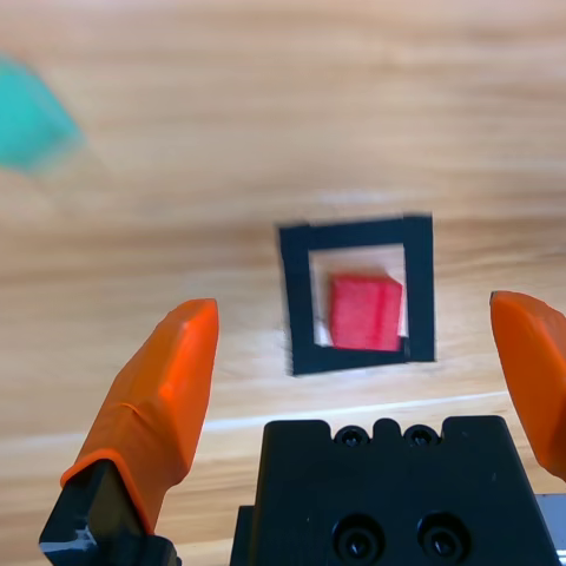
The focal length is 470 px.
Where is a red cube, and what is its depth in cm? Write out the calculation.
Pixel: (366, 301)
Edges: (331, 311), (400, 314)
Size in pixels = sqrt((400 - 331)^2 + (314 - 311)^2) = 69 px
Actual size: about 4.2 cm
Distance = focal length * actual size / size in pixels = 470 * 4.2 / 69 = 28.6 cm
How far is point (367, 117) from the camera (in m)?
0.292
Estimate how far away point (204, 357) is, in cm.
12.1
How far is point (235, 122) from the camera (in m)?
0.286
